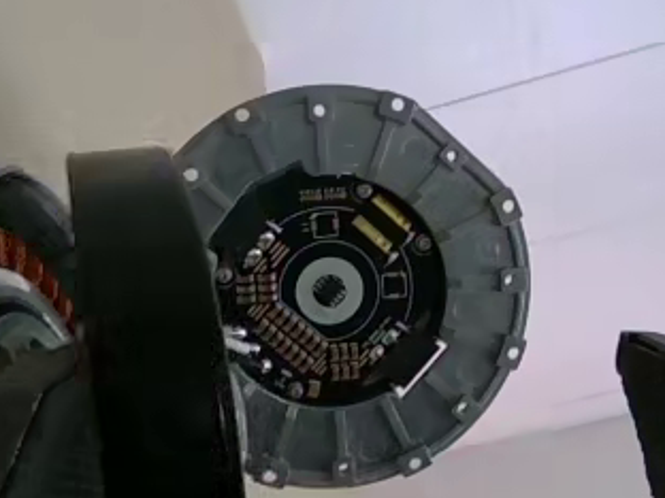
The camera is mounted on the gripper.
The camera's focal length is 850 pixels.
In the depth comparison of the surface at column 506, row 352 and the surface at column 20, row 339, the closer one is the surface at column 20, row 339.
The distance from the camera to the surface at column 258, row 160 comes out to 0.174 m.
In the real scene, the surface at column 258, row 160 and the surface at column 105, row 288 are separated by 0.093 m, point to point.
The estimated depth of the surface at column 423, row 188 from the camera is 0.180 m.
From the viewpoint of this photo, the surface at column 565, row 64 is 0.889 m away.
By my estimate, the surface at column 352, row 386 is 0.186 m from the camera.
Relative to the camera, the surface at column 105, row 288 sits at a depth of 0.085 m.
